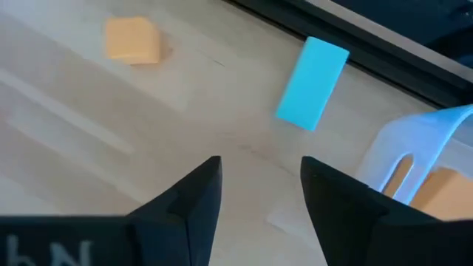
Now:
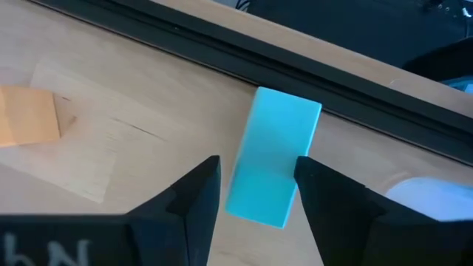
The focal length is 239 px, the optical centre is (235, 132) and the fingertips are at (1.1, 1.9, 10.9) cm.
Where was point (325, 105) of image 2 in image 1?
[351, 54]
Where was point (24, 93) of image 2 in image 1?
[141, 23]
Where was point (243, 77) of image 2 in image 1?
[297, 29]
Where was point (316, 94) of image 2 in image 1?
[346, 45]
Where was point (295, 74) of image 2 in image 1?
[333, 32]
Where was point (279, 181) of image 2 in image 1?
[314, 99]
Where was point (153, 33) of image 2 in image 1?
out of view
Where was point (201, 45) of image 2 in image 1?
[269, 4]
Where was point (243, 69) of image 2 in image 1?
[297, 24]
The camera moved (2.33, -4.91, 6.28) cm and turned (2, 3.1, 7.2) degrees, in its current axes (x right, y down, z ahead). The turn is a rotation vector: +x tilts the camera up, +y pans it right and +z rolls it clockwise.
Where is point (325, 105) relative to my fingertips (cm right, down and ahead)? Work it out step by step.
In image 1: (351, 54)
Lens distortion: small
With the camera's turn undone = (351, 54) rotated by (-2, -3.1, -7.2) degrees = (325, 52)
Parallax in y = 52 - 105 = -53 px
Pixels from centre = 52 - 132 = -80 px
Depth = (focal length * move down - pixels from centre * move ahead) / parallax = (239 * (-4.91) - (-80) * 6.28) / (-53) = (-1173.49 - (-502.4)) / (-53) = -671.09 / (-53) = 12.7 cm
Right of the camera = (x - centre x) * depth / focal length = (325 - 235) * 12.7 / 239 = 4.8 cm
Down from the camera = (y - centre y) * depth / focal length = (105 - 132) * 12.7 / 239 = -1.4 cm
From the fingertips = (right, down, depth) - fingertips = (4.8, -1.4, 12.7) - (1.1, 1.9, 10.9) = (3.7, -3.3, 1.8) cm
Would the fingertips close on that exact spot? no
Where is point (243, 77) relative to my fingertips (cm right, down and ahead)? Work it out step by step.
In image 1: (297, 29)
Lens distortion: small
With the camera's turn undone = (297, 29) rotated by (-2, -3.1, -7.2) degrees = (270, 34)
Parallax in y = 34 - 77 = -43 px
Pixels from centre = 34 - 132 = -98 px
Depth = (focal length * move down - pixels from centre * move ahead) / parallax = (239 * (-4.91) - (-98) * 6.28) / (-43) = (-1173.49 - (-615.44)) / (-43) = -558.05 / (-43) = 13.0 cm
Right of the camera = (x - centre x) * depth / focal length = (243 - 235) * 13.0 / 239 = 0.4 cm
Down from the camera = (y - centre y) * depth / focal length = (77 - 132) * 13.0 / 239 = -3.0 cm
From the fingertips = (right, down, depth) - fingertips = (0.4, -3.0, 13.0) - (1.1, 1.9, 10.9) = (-0.7, -4.9, 2.1) cm
Would the fingertips close on that exact spot? no
